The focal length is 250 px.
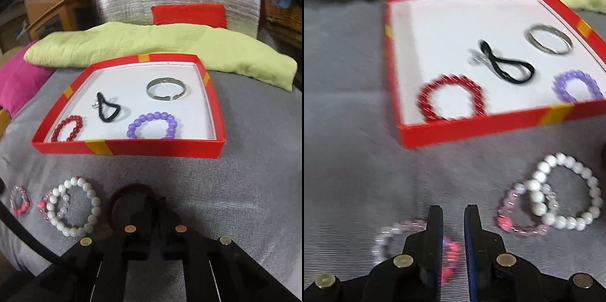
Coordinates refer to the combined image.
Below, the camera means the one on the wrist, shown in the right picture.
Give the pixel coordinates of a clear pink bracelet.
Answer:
(518, 211)

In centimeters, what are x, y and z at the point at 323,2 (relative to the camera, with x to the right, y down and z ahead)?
(-23.0, -26.2, 33.8)

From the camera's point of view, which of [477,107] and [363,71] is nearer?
[477,107]

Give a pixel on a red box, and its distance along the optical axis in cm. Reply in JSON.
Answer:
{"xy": [516, 122], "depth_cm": 20.6}

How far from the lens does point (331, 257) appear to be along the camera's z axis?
0.15 metres

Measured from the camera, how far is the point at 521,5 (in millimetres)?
349

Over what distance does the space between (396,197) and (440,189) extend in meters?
0.03

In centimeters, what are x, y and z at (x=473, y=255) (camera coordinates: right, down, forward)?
(0.7, 3.6, 8.2)

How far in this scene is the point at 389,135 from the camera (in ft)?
0.68

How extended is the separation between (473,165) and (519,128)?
0.183 ft

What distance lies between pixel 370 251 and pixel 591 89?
0.27 metres

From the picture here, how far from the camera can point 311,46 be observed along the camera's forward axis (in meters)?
0.27

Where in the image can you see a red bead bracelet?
[453, 97]

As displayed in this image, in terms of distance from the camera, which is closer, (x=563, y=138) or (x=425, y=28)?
(x=563, y=138)

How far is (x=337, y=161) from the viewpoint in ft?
0.63

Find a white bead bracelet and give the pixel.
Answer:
[567, 191]

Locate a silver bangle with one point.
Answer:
(549, 39)

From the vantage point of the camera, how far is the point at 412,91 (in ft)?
0.77

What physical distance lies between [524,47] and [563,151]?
148 millimetres

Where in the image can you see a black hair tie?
(508, 64)

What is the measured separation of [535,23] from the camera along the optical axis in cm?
31.7

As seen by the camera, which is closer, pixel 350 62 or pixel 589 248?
pixel 589 248

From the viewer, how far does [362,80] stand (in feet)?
0.80
